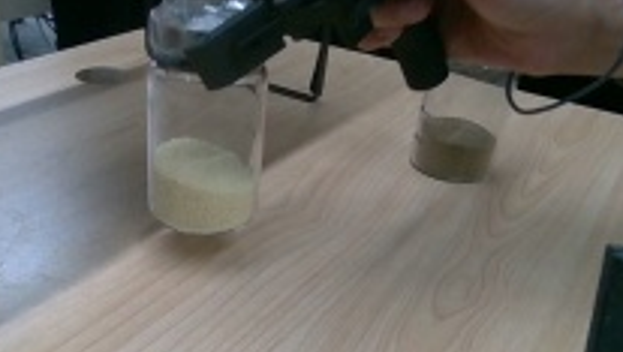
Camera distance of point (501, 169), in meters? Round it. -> The depth is 0.59 meters.
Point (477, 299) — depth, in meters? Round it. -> Depth: 0.41 meters.
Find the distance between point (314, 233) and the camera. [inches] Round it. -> The camera is 18 inches from point (314, 233).
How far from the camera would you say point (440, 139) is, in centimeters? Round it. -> It's 54 centimeters away.
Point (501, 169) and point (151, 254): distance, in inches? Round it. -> Just about 13 inches.
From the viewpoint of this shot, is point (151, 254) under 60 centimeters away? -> Yes
